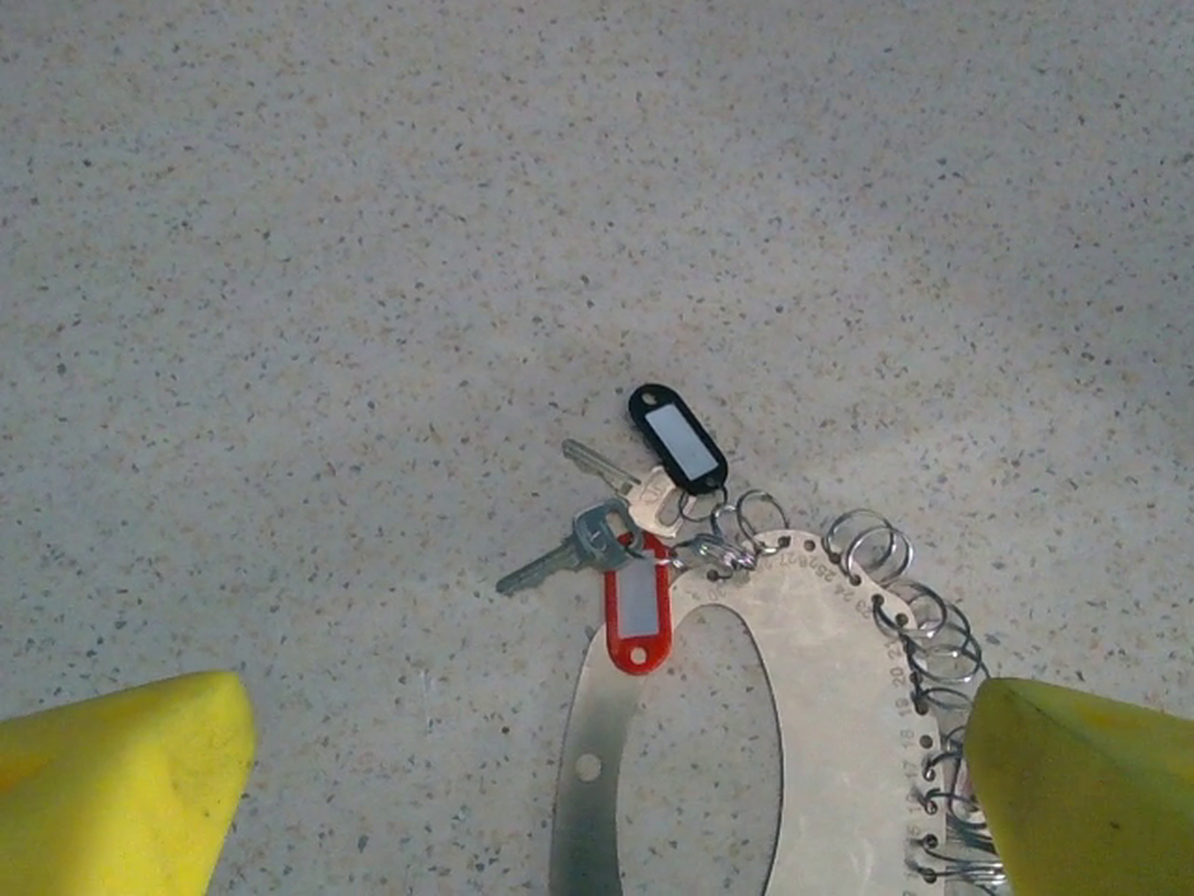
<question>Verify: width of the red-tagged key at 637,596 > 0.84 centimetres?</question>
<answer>yep</answer>
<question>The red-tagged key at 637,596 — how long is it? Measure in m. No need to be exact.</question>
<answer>It measures roughly 0.04 metres.</answer>
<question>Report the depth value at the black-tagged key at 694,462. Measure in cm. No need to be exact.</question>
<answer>Looks like 27 centimetres.</answer>
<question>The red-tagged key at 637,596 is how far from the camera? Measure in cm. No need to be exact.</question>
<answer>Depth: 25 centimetres.</answer>
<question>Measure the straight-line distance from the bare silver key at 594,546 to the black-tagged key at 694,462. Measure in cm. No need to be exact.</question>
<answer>That's roughly 5 centimetres.</answer>
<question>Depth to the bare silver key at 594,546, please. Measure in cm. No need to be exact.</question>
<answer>I'd say 26 centimetres.</answer>
